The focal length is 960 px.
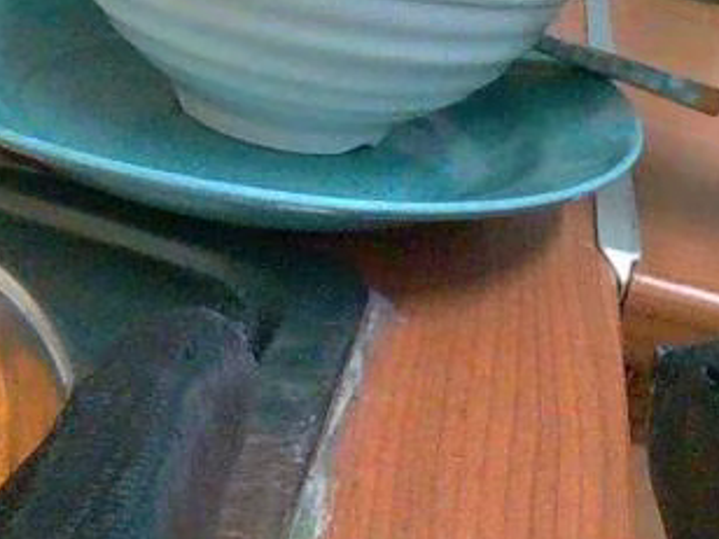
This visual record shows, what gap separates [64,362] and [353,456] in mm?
63

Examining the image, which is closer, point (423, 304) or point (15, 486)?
point (15, 486)

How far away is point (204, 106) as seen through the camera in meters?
0.266

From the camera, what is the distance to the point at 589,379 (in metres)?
0.231

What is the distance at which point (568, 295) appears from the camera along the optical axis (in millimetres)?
261

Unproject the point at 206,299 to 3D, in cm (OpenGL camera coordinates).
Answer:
(-3.5, -0.7, -21.5)

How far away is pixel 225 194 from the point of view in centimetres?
18.8

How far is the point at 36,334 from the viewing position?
20.4 cm

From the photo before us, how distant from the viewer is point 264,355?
20.3cm

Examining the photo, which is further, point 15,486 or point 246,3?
point 246,3

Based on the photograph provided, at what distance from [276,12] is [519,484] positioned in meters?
0.117

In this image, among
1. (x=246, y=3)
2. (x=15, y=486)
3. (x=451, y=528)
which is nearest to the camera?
(x=15, y=486)

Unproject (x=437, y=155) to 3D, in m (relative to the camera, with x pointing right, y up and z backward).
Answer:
(0.025, 0.036, -0.296)

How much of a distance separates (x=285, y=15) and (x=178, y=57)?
0.039 metres

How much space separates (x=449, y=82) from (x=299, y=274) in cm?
6.7

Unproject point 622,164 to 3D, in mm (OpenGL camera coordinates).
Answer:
(69, 27, -247)

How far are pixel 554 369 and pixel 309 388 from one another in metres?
0.067

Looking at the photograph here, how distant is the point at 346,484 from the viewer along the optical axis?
0.183 m

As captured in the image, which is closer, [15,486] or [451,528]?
[15,486]

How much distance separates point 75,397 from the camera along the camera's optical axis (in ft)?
0.264

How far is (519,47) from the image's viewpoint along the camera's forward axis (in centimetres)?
25.3

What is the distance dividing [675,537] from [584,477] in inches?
4.30

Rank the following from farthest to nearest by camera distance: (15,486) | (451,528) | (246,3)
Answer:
(246,3)
(451,528)
(15,486)
